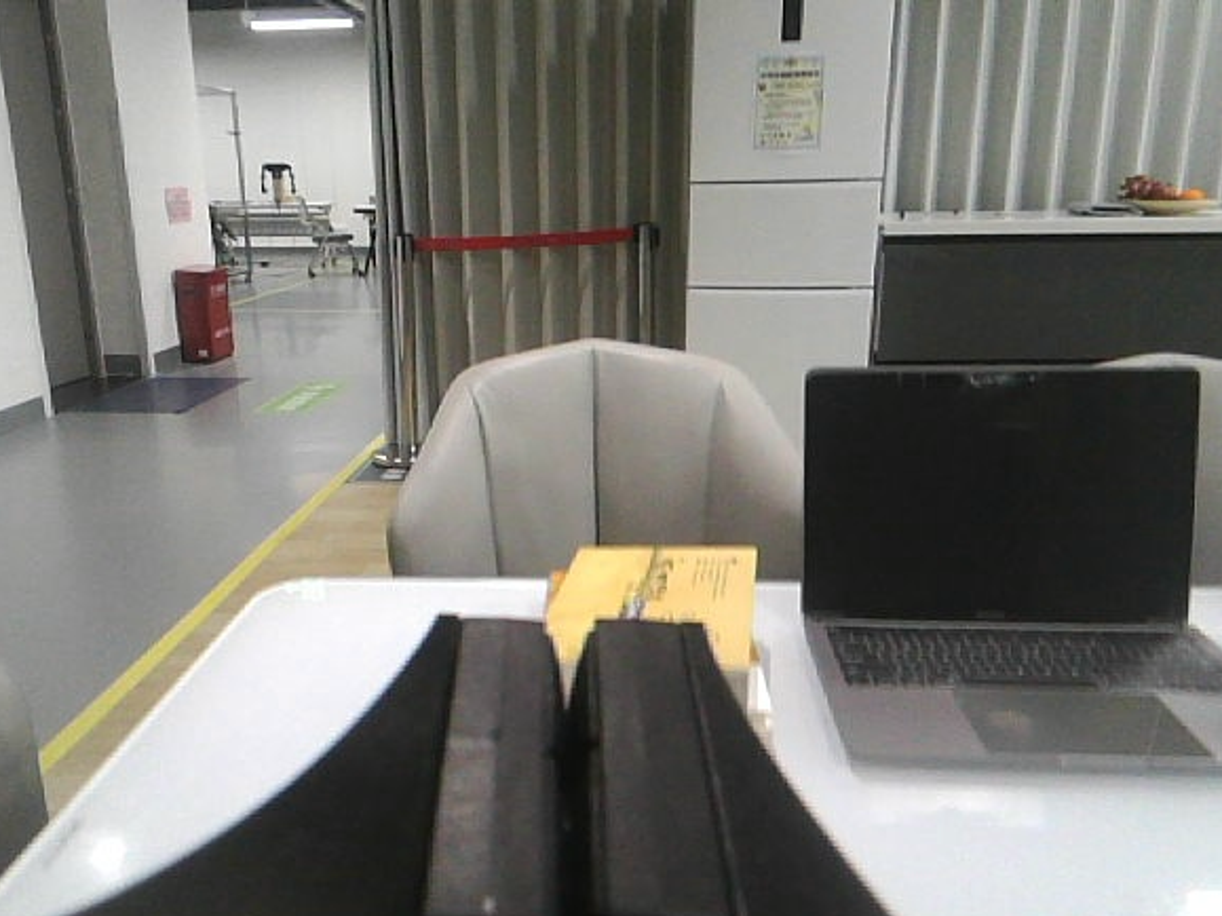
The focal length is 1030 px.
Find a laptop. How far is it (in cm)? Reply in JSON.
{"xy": [999, 516], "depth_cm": 82.4}
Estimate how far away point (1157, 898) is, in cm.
53.3
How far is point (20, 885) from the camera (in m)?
0.554
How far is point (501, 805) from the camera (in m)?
0.084
